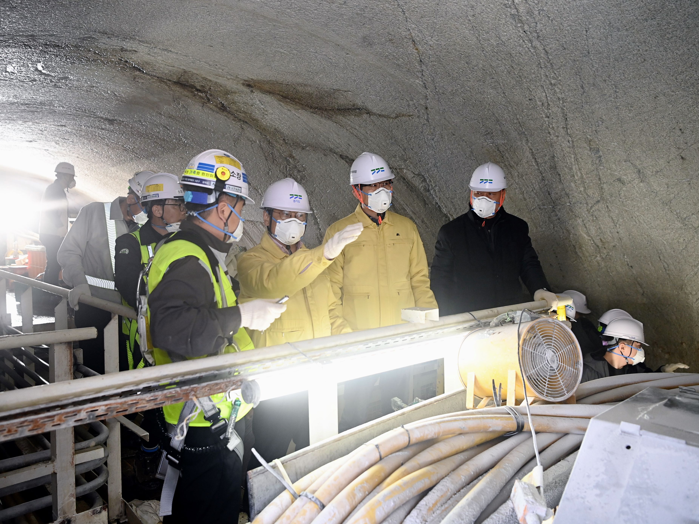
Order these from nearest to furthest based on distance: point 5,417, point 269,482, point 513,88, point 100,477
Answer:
point 5,417 < point 269,482 < point 100,477 < point 513,88

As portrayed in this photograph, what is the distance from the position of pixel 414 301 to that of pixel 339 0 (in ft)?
6.86

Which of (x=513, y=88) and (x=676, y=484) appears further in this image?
(x=513, y=88)

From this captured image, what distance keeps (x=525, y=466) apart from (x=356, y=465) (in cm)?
60

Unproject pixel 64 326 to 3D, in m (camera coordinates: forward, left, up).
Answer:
(3.19, 1.80, -0.41)

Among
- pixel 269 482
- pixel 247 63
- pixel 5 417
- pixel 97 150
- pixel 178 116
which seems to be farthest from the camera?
pixel 97 150

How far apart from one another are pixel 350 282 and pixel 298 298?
0.56m

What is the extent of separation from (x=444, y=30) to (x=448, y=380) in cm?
241

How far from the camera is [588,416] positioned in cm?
183

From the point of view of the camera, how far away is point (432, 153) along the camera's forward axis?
4778mm

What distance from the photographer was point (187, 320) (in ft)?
5.74

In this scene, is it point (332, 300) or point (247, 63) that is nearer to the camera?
point (332, 300)

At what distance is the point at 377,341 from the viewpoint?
71.2 inches

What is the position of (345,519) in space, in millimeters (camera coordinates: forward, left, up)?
(1373, 12, -707)

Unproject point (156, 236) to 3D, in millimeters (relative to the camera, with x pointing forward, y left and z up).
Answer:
(3393, 1303, 172)

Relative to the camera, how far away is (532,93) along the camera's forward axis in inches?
141

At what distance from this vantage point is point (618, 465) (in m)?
1.23

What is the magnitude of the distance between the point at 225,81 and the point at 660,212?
4.04 metres

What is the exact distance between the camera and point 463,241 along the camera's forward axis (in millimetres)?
3668

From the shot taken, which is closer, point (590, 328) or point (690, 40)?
point (690, 40)

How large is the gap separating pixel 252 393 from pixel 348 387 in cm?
197

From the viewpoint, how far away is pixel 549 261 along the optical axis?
450 centimetres

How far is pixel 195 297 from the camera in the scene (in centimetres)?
182
